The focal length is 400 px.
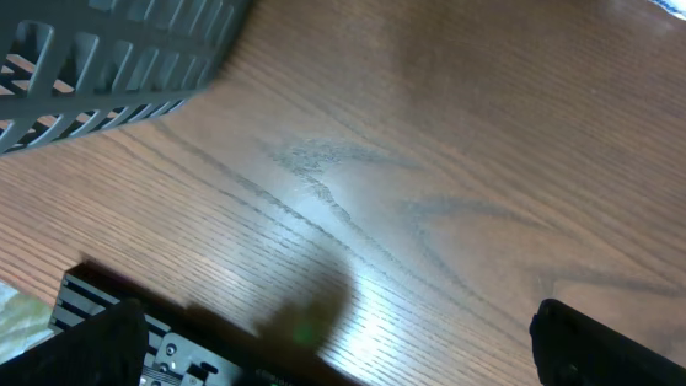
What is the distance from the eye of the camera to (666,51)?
266 millimetres

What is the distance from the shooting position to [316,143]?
307mm

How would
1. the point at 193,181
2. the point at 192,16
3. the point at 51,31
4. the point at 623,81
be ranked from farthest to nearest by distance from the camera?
1. the point at 193,181
2. the point at 623,81
3. the point at 192,16
4. the point at 51,31

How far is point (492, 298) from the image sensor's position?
315 millimetres

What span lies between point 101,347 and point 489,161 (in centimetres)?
27.1

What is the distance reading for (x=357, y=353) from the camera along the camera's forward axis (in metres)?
0.340

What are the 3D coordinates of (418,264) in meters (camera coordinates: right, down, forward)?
(0.059, 0.056, 0.317)

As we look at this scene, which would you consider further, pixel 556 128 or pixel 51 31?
pixel 556 128

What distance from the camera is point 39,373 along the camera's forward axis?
0.066 meters

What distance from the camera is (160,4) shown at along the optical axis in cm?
18.2

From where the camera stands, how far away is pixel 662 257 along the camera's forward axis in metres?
0.292

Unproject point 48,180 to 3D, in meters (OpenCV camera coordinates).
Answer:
(-0.260, -0.011, 0.343)

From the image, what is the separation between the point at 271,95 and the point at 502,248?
21.2 centimetres

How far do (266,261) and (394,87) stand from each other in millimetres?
173

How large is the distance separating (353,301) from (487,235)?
0.390 feet

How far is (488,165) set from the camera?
295mm

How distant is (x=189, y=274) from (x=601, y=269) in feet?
1.079

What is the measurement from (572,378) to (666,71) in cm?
28.3

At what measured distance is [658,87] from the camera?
0.888ft

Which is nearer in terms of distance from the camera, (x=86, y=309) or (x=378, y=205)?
(x=378, y=205)

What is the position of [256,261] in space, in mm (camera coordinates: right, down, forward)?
(-73, 57, 334)

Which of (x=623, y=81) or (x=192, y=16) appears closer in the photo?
(x=192, y=16)

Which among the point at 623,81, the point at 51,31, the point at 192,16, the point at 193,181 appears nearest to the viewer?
the point at 51,31
